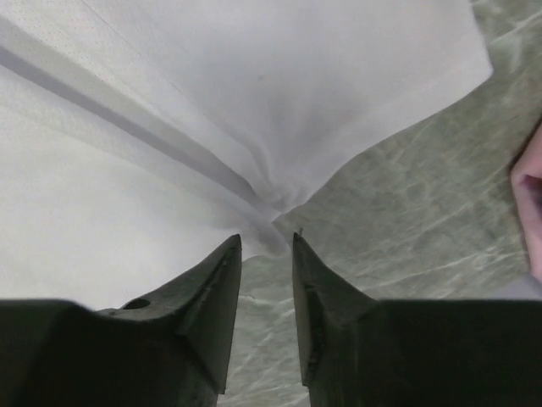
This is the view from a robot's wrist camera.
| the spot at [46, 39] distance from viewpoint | 0.10 m |
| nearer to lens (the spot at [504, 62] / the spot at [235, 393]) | The spot at [504, 62] |
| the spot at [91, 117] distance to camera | 0.12 m |
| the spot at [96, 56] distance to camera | 0.11 m |
